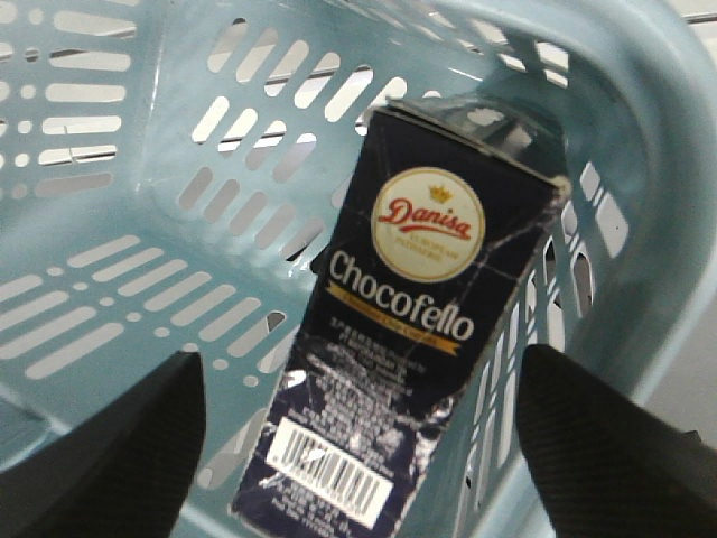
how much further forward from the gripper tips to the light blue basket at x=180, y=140 0.222 meters
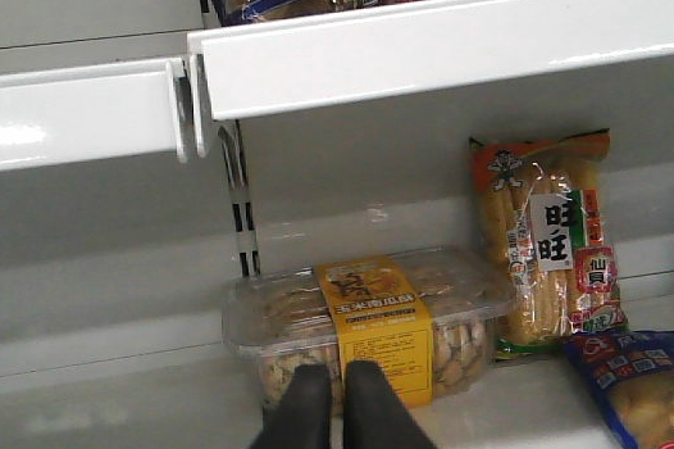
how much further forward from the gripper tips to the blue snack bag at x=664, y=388 0.286 meters
